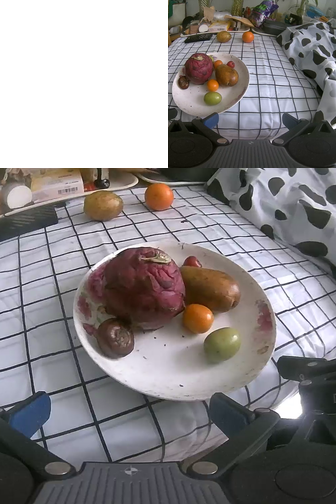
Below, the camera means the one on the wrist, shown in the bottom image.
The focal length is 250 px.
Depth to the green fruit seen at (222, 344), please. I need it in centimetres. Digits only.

22.0

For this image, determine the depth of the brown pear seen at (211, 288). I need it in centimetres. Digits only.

24.4

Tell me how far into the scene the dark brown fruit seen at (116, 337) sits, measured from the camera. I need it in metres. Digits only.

0.207

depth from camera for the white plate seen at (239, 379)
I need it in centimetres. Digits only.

20.8

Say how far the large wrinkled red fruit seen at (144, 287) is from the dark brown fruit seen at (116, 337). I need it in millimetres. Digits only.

49

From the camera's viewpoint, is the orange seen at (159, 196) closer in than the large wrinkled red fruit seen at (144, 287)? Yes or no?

no

